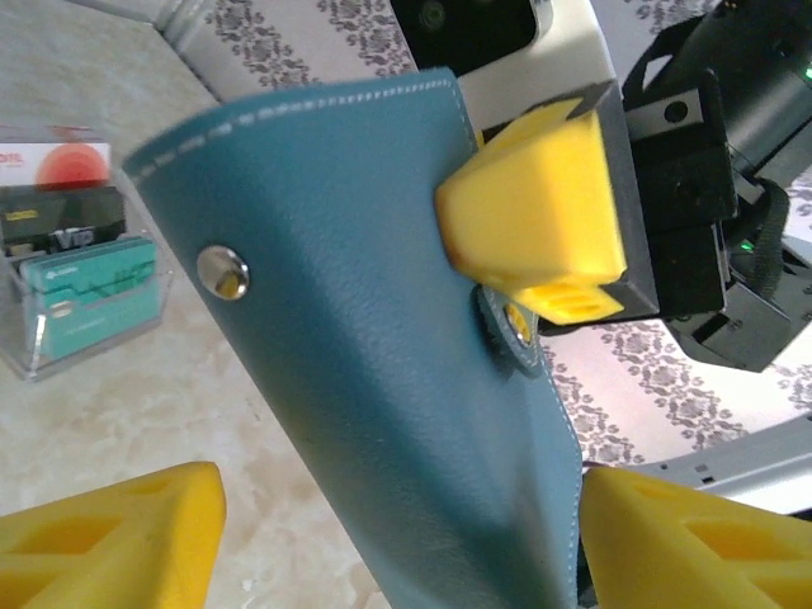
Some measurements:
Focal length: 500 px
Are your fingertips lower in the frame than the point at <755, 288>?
Yes.
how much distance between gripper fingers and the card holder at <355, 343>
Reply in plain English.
Straight-line range from the fingertips to the card holder at <355, 343>: 4.3 cm.
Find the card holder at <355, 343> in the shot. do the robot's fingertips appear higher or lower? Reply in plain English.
In the shot, the robot's fingertips appear lower than the card holder at <355, 343>.
